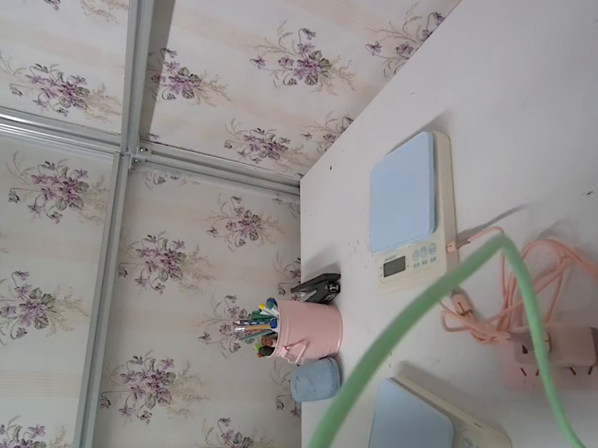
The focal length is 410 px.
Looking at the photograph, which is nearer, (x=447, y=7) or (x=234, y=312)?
(x=447, y=7)

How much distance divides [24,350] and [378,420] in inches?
23.51

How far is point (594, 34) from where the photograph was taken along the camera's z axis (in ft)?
1.273

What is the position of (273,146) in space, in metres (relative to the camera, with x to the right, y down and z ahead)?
(-0.056, -0.148, 0.884)

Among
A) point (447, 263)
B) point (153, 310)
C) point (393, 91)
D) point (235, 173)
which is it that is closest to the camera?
point (447, 263)

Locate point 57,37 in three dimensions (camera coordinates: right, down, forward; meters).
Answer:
(-0.373, -0.265, 0.642)

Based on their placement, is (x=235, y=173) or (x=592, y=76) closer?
(x=592, y=76)

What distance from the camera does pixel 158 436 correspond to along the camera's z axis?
0.717m

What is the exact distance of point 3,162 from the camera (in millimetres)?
754

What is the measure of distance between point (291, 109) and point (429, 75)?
0.276 metres

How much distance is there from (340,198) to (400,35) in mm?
260

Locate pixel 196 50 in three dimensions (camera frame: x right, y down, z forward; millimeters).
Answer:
(-165, -255, 675)

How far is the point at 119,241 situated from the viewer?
80.0cm

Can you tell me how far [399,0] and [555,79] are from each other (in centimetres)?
26.7

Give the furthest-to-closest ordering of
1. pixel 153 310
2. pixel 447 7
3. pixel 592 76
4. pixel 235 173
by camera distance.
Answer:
1. pixel 235 173
2. pixel 153 310
3. pixel 447 7
4. pixel 592 76

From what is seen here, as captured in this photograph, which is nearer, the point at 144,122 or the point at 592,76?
the point at 592,76

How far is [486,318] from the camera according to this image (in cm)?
43.1

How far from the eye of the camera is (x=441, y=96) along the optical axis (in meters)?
0.559

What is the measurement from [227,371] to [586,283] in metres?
0.645

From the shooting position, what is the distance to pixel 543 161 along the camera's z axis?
0.407 metres

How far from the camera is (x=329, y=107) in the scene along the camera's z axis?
783 mm

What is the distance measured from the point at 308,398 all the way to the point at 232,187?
471mm

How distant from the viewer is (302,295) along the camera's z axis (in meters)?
0.796
